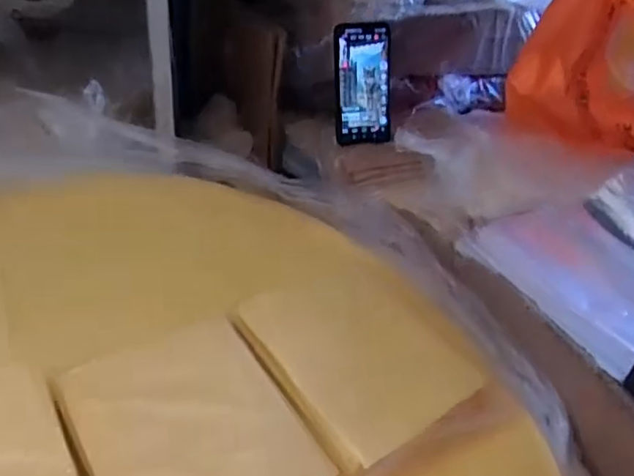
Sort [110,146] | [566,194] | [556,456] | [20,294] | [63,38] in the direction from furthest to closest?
[63,38] → [110,146] → [566,194] → [20,294] → [556,456]

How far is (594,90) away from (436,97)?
225 millimetres

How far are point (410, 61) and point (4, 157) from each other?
0.58m

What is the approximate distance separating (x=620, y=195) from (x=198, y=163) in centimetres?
52.0

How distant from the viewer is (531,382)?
1.805 ft

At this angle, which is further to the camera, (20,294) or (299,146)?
(299,146)

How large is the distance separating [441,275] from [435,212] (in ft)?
0.27

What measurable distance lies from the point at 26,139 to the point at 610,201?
0.72m

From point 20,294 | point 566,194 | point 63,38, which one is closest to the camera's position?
point 20,294

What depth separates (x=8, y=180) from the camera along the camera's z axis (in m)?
0.72

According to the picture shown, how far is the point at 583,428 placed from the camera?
52.1cm

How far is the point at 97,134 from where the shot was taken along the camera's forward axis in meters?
0.76

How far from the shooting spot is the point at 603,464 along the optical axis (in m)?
0.51

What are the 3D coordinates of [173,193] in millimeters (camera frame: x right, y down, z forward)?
(-184, -57, 743)

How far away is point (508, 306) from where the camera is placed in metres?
0.56

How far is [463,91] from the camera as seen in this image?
88.9cm

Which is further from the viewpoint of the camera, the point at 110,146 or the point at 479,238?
the point at 110,146

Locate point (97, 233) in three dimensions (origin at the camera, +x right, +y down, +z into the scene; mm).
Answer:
(-262, -6, 694)

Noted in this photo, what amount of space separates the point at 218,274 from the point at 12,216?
0.861ft

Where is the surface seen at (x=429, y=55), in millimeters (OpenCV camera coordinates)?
(171, -278, 886)

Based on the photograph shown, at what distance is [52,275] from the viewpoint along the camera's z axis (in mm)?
641

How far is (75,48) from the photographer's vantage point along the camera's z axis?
39.10 inches

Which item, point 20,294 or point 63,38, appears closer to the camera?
point 20,294
